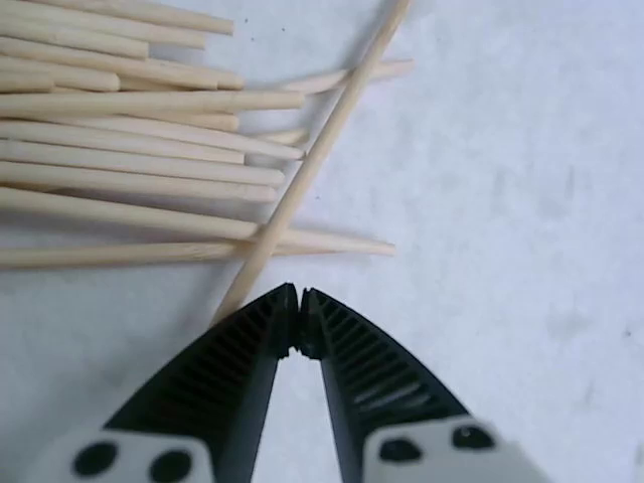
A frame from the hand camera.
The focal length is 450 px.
Give me the range from the camera to the slanted chopstick at pixel (322, 151). Answer: Approx. 16.1 centimetres
how much further back is the point at (620, 397) compared to the point at (27, 389) Answer: Approx. 6.2 centimetres
Q: distance between the slanted chopstick at pixel (322, 151) and the point at (27, 389)? Answer: Approx. 11.8 centimetres
Which sits further from the lens, the point at (564, 363) or the point at (119, 375)? Answer: The point at (564, 363)
Is the point at (10, 298) less than 32 centimetres out from the lens? Answer: Yes
